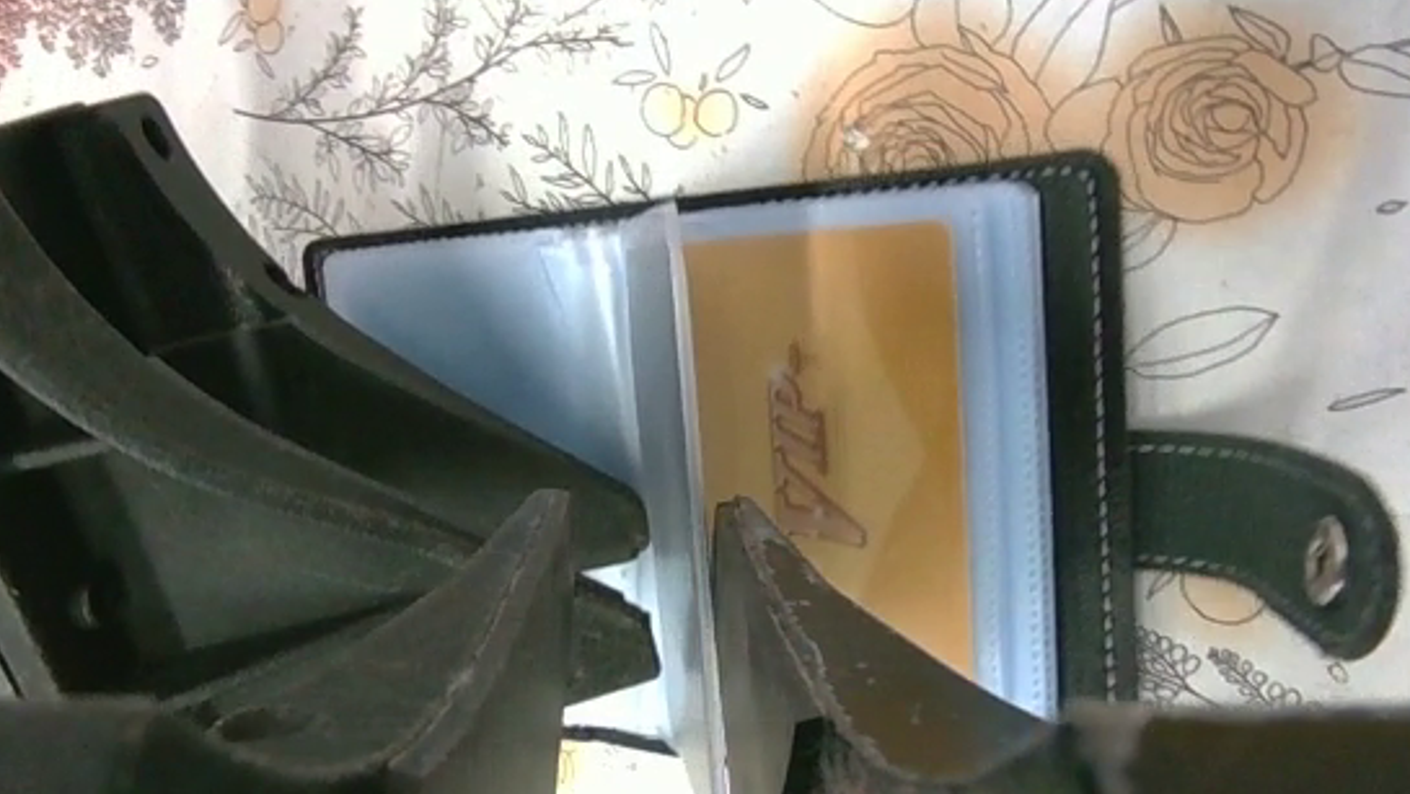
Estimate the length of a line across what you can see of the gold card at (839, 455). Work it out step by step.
Real size ≈ 4.4 cm
Endpoints: (702, 465), (960, 448)
Size in the image = √((960 − 702)² + (465 − 448)²) = 259 px
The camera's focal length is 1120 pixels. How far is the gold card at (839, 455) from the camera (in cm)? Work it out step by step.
Depth = focal length × real size / size in the image = 1120 × 4.4 / 259 = 19.0 cm
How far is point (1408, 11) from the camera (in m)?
0.14
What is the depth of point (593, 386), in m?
0.21
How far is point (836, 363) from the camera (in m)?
0.18
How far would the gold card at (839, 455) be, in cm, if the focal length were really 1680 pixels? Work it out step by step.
Depth = focal length × real size / size in the image = 1680 × 4.4 / 259 = 28.5 cm
